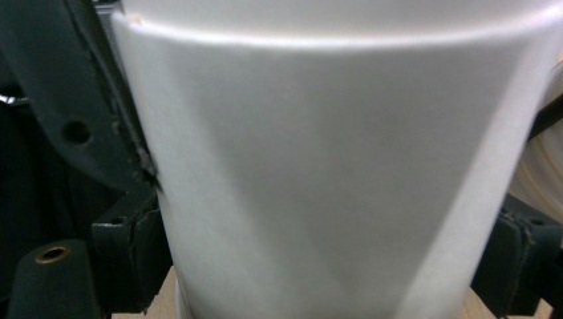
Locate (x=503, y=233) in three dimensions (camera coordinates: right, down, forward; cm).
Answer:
(5.1, 1.7, 6.5)

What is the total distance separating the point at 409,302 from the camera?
2.38 inches

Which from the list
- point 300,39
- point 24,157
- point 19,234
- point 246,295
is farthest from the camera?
point 24,157

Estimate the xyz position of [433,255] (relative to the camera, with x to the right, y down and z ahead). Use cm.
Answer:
(2.9, 1.9, 5.5)

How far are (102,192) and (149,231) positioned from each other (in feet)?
0.655

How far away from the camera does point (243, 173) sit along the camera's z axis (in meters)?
0.045

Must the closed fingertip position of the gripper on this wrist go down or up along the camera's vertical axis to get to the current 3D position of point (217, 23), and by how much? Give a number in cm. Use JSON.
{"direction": "up", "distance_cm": 2.4}

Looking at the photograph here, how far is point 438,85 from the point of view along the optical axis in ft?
0.123

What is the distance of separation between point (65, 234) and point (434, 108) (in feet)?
0.848

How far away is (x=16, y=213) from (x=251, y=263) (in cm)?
22.2

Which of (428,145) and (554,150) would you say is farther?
(554,150)

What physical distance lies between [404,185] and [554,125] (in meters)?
0.101

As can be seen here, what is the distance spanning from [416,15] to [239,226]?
0.134 feet

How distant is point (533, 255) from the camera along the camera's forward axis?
0.061m

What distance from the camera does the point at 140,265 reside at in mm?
66

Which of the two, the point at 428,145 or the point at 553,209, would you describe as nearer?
the point at 428,145

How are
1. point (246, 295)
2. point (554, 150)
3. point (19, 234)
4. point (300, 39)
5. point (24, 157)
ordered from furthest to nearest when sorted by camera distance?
point (24, 157) > point (19, 234) > point (554, 150) > point (246, 295) > point (300, 39)

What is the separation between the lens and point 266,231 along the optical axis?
0.050 meters

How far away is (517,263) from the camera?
0.207 ft

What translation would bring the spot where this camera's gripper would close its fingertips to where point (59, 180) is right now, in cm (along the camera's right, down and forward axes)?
(-18.7, 1.0, 11.8)

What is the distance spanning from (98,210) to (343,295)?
232mm

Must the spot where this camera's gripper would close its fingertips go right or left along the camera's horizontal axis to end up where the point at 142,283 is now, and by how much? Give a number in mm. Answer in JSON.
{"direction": "left", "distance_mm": 41}

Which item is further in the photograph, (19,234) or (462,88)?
(19,234)

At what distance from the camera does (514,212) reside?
6.6cm

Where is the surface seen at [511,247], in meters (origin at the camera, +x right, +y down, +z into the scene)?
(0.051, 0.020, 0.063)

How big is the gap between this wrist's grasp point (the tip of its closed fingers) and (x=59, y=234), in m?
0.201

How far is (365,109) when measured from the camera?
0.038 metres
